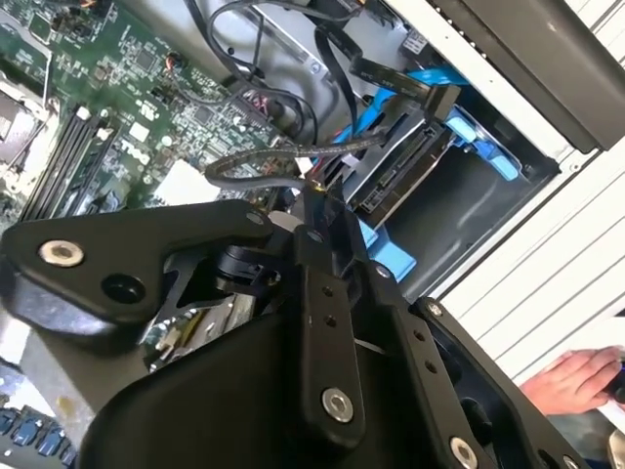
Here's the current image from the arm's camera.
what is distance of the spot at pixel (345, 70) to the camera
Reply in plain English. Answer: Estimated at 23.2cm.
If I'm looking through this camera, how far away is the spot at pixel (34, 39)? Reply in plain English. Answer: Close to 27.1cm.
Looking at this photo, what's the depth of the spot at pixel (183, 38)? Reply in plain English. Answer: Around 30.7cm.
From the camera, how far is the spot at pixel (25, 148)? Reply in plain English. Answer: 33.2cm.
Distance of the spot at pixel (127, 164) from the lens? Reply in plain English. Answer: The depth is 33.9cm.
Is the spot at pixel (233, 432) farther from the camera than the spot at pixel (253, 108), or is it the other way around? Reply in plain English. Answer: The spot at pixel (253, 108) sits farther back.
